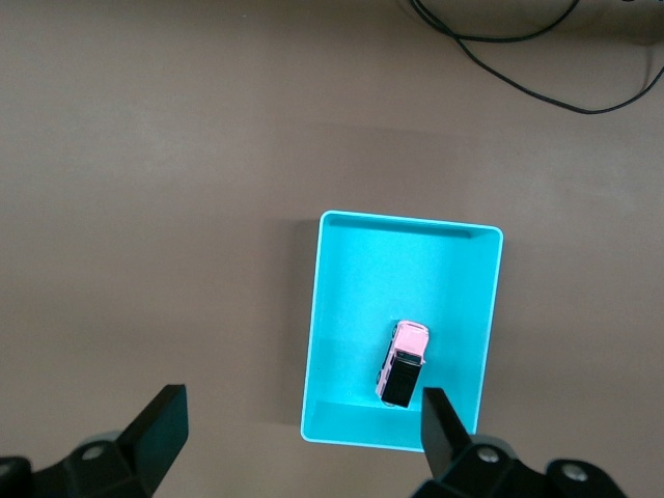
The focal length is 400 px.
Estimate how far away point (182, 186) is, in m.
0.621
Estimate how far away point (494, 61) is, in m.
0.600
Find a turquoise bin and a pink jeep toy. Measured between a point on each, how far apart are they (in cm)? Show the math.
Turquoise bin: at (388, 270), depth ≈ 62.8 cm
Pink jeep toy: at (405, 360), depth ≈ 58.6 cm
Offset across the image ≈ 13.1 cm
Depth offset = 62.8 − 58.6 = 4.2 cm
Straight-line distance = √(offset across the image² + depth offset²) = √(13.1² + 4.2²) = 13.8 cm
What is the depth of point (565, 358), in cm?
63.4
